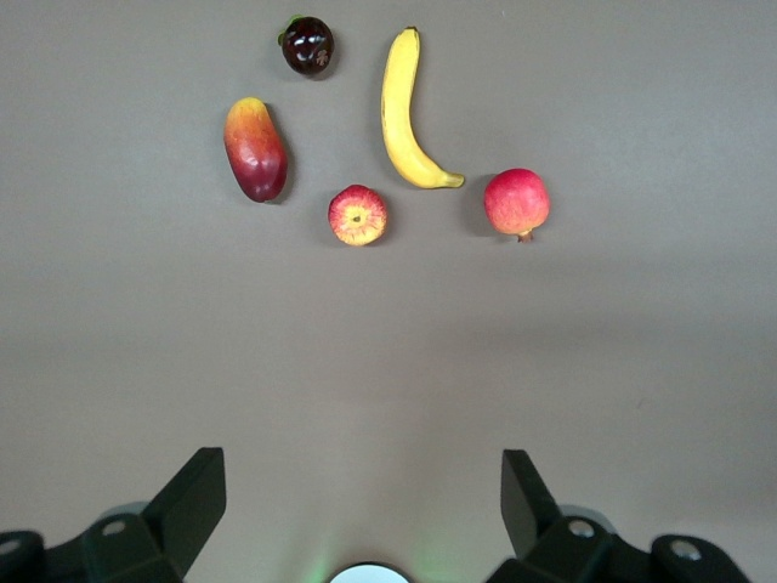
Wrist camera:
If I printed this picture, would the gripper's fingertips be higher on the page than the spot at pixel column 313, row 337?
No.

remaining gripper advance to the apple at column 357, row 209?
Around 39.9 centimeters forward.

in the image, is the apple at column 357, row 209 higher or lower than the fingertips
The apple at column 357, row 209 is higher in the image.

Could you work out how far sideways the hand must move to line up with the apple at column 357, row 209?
It comes to 3.1 centimeters to the left.

